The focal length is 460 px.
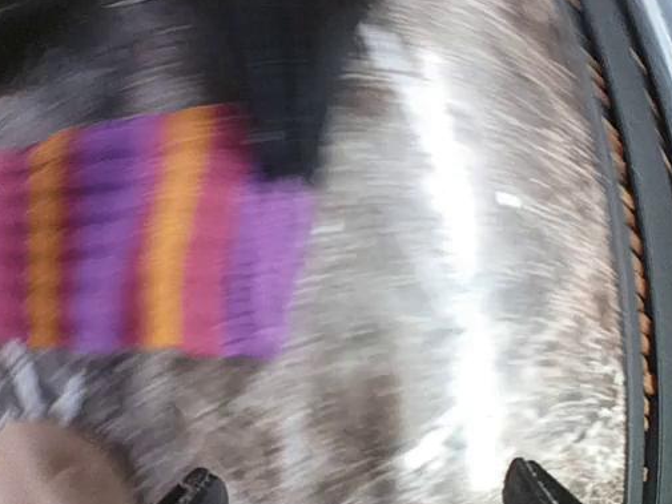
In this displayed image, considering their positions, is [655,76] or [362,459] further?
[655,76]

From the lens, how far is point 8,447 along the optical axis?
0.12m

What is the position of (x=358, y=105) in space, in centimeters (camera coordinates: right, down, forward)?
(0.8, -5.0, 15.2)

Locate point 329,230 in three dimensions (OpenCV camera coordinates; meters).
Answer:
(-0.002, -0.007, 0.146)

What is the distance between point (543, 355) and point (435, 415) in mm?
43

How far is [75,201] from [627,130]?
212 mm

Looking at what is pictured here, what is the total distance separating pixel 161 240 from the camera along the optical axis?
13.7 centimetres

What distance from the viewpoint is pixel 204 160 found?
0.14 meters

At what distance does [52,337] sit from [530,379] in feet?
0.54

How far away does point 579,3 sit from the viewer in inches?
6.45

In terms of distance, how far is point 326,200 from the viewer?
5.79 inches

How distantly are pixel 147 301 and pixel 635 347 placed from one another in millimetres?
176

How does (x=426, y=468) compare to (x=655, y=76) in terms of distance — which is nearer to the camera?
(x=426, y=468)

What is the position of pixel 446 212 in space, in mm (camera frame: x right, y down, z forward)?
(37, -13, 149)

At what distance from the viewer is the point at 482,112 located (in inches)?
6.06

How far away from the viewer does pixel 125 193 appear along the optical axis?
0.456 ft

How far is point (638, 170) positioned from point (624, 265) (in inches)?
1.60

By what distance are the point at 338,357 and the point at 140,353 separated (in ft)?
0.21

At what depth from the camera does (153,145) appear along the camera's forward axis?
141 millimetres

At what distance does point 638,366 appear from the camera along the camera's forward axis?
14.7cm
